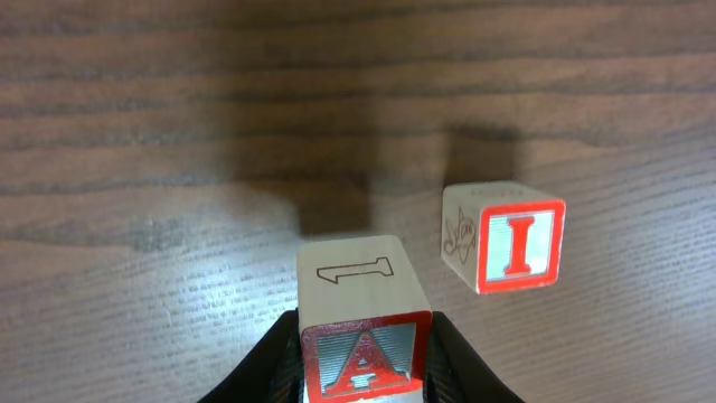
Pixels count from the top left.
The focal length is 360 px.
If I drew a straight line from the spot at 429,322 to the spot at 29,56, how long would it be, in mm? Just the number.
134

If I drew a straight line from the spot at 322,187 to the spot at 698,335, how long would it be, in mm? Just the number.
209

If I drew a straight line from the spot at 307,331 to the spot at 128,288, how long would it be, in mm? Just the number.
86

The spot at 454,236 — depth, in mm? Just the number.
130

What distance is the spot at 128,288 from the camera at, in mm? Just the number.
127

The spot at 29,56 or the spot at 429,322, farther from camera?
spot at 29,56

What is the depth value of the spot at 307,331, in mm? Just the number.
78

